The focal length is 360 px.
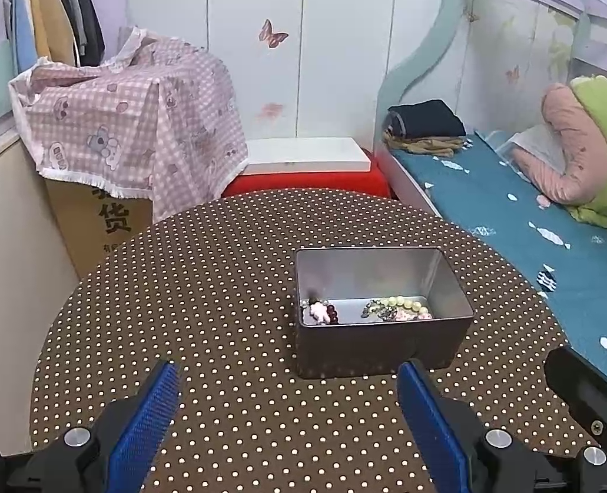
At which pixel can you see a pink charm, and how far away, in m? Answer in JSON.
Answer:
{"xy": [322, 312], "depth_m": 0.349}

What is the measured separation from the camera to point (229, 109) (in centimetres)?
137.5

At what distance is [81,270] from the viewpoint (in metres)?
1.097

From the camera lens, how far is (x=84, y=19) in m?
1.014

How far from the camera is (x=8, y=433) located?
1.971 feet

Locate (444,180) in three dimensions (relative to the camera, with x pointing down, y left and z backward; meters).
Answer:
(-0.250, -0.528, -1.277)

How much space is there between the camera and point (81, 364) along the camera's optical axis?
289mm

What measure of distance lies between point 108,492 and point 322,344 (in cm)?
22.2

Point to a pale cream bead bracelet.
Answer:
[398,303]

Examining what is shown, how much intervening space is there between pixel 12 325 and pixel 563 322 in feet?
4.630

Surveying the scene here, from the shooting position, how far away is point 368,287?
36.3cm

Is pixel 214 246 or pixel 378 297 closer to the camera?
pixel 378 297

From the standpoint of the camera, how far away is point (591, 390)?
0.089 metres

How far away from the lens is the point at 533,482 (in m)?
0.054

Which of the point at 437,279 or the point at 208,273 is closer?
the point at 437,279

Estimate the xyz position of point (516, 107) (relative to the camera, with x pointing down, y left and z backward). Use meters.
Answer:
(-0.772, -1.151, -1.631)

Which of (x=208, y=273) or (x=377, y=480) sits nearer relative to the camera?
(x=377, y=480)

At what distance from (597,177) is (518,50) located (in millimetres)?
859

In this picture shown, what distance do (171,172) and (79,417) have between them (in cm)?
73.0
